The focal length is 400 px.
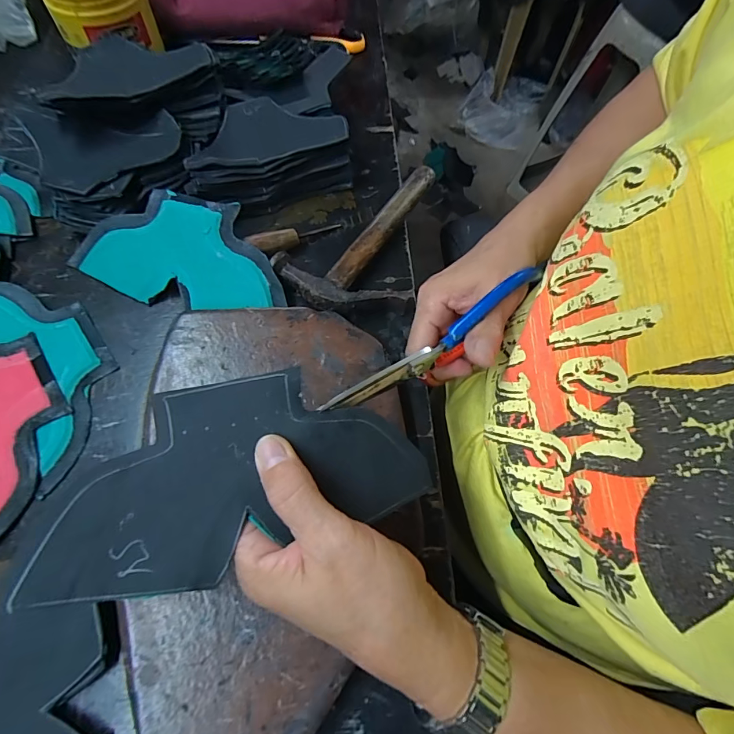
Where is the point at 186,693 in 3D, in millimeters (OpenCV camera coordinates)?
(-93, 167, 207)

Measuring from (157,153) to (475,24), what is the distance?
67.12 inches

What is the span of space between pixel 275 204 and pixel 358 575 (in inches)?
13.15

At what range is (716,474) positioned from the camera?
0.14m

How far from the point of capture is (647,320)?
174 mm

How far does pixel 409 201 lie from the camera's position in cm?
37.1

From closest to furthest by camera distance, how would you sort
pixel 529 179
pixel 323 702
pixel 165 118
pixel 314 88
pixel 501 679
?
1. pixel 501 679
2. pixel 323 702
3. pixel 165 118
4. pixel 314 88
5. pixel 529 179

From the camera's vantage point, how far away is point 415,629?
0.17m

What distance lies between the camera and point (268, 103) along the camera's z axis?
394 millimetres

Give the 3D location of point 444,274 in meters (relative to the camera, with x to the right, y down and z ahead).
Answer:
(0.054, -0.065, 0.281)

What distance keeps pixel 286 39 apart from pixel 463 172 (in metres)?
1.11

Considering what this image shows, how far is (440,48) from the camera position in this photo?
169.5 centimetres

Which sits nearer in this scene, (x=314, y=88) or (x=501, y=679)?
(x=501, y=679)

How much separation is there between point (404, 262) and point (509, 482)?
8.33 inches

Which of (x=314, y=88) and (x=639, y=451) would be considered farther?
(x=314, y=88)

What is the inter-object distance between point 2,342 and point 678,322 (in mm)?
419

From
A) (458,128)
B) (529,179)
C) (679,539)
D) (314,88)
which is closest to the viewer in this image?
(679,539)

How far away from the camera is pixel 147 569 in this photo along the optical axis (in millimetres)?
174

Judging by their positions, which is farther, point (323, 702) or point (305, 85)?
point (305, 85)

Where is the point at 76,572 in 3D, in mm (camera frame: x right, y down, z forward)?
(-120, 85, 167)

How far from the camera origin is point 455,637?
0.18 m

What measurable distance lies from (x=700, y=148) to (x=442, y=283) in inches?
5.64

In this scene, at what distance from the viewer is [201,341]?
0.30m
